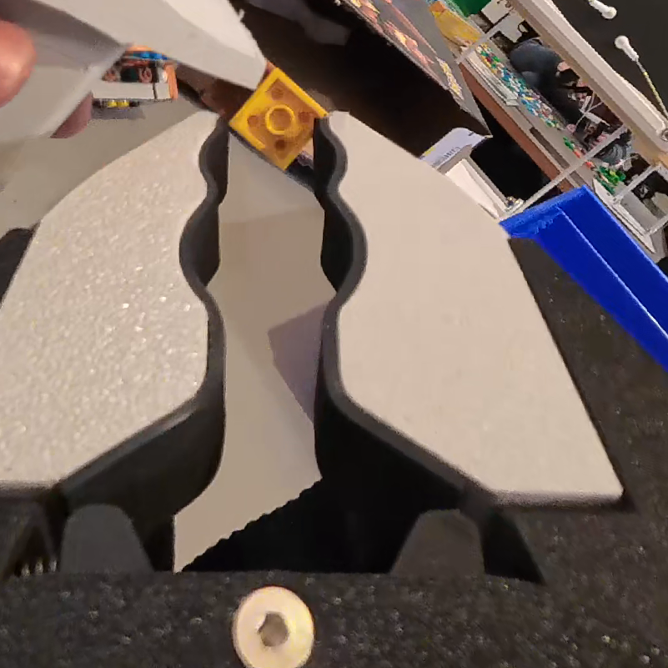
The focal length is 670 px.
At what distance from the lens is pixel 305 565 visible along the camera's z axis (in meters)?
0.255

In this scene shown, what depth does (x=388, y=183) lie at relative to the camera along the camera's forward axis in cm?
10.5

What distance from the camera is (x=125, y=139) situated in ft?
1.008

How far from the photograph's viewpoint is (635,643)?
0.197 ft

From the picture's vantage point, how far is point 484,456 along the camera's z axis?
74 mm

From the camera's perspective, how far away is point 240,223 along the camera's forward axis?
345 mm

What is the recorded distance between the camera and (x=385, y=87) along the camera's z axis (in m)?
0.605

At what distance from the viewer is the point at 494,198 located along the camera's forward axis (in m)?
0.669

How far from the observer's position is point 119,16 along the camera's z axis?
10.4cm
